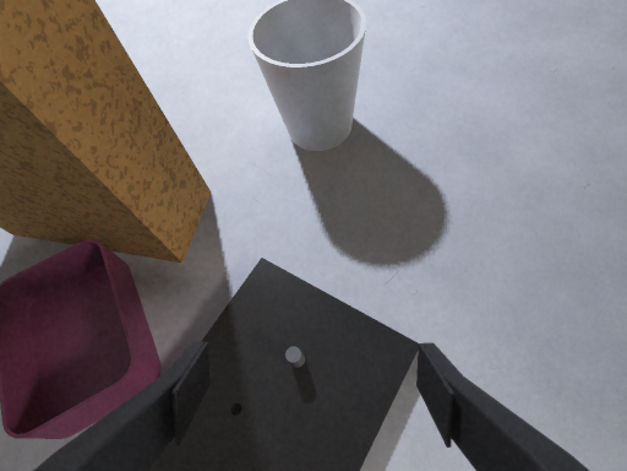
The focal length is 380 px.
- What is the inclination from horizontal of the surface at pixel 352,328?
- 0 degrees
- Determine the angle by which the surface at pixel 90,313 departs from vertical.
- 90 degrees
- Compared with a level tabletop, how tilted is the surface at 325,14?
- 82 degrees
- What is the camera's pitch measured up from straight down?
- 29 degrees
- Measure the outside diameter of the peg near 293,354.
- 0.01 m
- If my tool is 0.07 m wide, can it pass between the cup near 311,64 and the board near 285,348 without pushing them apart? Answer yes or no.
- Yes
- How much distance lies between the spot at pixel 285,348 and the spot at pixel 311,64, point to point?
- 0.17 m
